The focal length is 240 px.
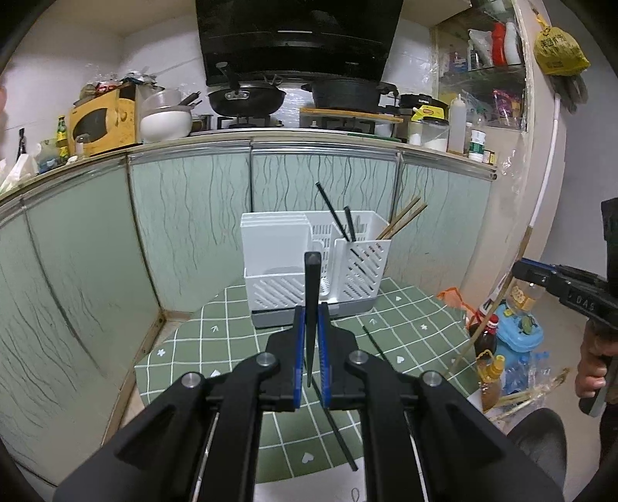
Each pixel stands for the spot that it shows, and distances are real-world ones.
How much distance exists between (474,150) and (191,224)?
1.073 meters

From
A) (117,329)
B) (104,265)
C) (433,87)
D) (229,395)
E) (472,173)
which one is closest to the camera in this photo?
(229,395)

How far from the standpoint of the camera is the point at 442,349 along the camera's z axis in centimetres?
36.6

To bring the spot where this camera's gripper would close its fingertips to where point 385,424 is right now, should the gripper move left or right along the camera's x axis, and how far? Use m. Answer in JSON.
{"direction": "right", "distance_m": 0.020}

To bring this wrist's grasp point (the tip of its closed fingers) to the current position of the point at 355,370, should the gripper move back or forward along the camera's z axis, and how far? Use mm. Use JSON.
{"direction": "back", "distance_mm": 58}

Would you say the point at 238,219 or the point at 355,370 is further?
the point at 238,219

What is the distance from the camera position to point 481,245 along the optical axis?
0.796 metres

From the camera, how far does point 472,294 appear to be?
2.777ft

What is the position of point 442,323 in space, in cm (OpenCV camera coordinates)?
(27.7, 13.9, 42.4)

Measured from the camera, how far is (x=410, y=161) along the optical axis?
650 mm

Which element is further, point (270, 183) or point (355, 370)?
point (270, 183)

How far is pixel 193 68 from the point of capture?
2.852 ft

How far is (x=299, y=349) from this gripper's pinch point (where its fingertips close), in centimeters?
4.3

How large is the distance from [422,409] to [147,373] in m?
0.393

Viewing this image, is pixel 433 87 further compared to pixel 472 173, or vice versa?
pixel 433 87

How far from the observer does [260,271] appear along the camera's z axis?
0.378 metres

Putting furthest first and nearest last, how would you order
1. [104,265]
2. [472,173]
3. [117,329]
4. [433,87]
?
[433,87] → [472,173] → [117,329] → [104,265]

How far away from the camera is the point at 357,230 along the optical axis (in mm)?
445

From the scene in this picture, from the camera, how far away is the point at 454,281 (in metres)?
0.898

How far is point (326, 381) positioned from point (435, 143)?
86.0 cm

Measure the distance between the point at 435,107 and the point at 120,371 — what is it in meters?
1.614

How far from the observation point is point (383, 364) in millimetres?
74

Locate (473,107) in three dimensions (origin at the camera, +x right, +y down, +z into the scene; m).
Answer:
(0.804, -0.721, 0.777)

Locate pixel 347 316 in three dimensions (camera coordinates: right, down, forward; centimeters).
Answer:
(7.3, 11.7, 44.2)

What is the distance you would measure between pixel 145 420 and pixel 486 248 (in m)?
1.052

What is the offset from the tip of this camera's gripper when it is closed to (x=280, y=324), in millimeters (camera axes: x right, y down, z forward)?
(-50, 85, 273)

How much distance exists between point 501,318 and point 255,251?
3.078 feet
